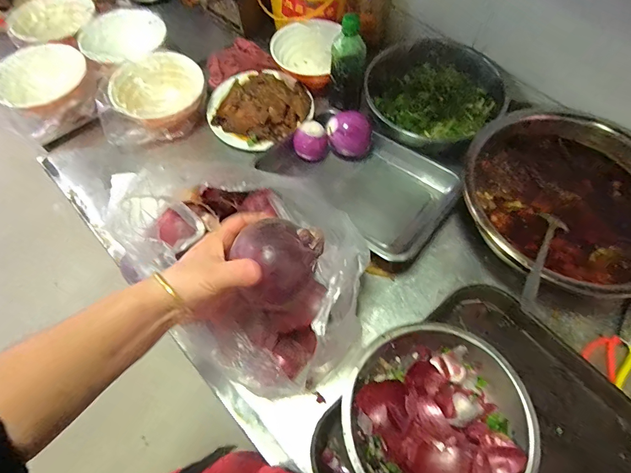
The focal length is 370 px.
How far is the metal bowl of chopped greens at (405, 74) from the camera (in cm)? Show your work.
Endpoints: (363, 95), (507, 95)
Physical span ≈ 29.7 cm
Span in the image = 507 − 363 = 144 px
Distance = focal length × physical span ÷ span in the image = 370 × 29.7 ÷ 144 = 76.3 cm
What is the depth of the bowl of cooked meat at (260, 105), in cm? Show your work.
Endpoints: (206, 110), (314, 110)
Physical span ≈ 23.1 cm
Span in the image = 314 − 206 = 108 px
Distance = focal length × physical span ÷ span in the image = 370 × 23.1 ÷ 108 = 79.1 cm
